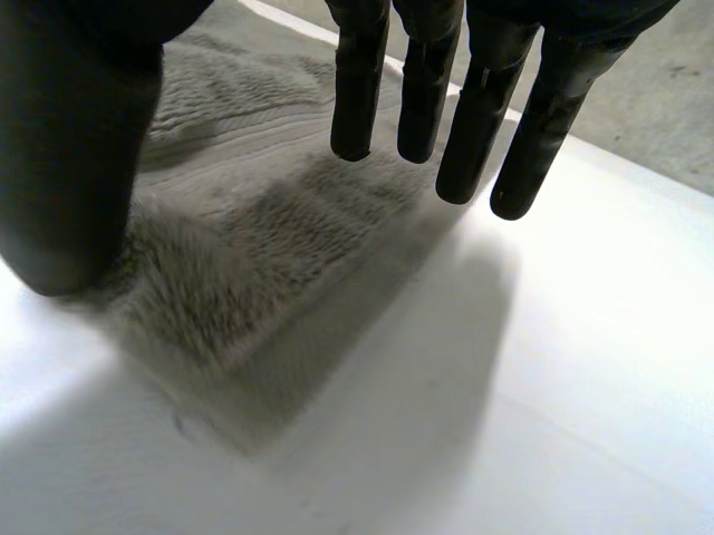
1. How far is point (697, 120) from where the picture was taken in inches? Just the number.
20.0
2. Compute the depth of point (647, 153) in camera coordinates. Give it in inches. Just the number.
21.2
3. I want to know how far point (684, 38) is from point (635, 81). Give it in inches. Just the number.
2.3
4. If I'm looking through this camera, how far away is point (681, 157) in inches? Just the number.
20.8
